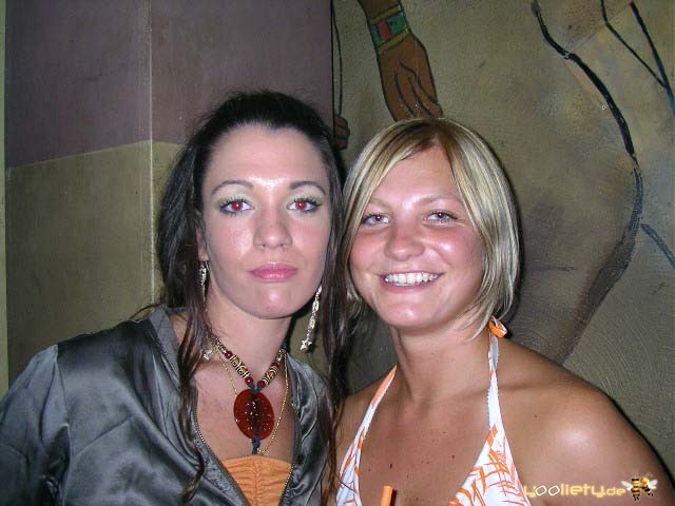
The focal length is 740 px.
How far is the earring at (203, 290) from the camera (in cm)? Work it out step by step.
Opposite edges: (203, 261), (208, 360)
Real size ≈ 10.3 cm
Size in pixels = sqrt((208 - 203)^2 + (360 - 261)^2) = 99 px
Depth = focal length * real size / size in pixels = 740 * 10.3 / 99 = 77.0 cm
